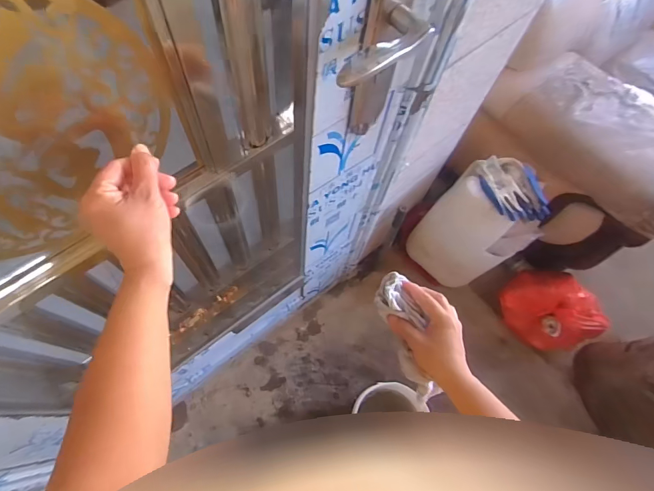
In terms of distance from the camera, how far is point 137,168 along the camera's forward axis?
1.050ft

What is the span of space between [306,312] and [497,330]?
67.8 cm

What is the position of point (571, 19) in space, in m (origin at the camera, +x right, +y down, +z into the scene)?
(0.700, -0.655, 1.200)

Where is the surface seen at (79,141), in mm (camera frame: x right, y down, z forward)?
(-220, -93, 318)

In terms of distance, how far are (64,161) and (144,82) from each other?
10.3cm

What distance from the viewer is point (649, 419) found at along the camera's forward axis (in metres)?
1.09

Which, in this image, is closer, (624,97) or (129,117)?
(129,117)

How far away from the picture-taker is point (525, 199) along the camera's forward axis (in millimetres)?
1131

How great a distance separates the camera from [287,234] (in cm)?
78.1

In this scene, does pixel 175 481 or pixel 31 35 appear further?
pixel 175 481

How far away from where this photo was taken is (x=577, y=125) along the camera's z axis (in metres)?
1.19

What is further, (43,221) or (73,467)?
(43,221)

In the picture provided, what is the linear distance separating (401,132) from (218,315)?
58.2cm

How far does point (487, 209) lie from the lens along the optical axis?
1.14 metres

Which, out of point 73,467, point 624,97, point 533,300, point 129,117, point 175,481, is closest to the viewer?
point 73,467

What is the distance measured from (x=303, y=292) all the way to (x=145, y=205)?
0.96 m

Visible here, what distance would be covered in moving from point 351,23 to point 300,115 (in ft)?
0.39

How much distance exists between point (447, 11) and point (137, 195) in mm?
448

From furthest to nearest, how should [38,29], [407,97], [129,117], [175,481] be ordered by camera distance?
[175,481] > [407,97] > [129,117] > [38,29]

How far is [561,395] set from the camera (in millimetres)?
1337

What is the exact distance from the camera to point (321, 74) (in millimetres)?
437

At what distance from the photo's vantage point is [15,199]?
0.32 m

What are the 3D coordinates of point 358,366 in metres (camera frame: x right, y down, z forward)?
(0.104, 0.422, 1.356)
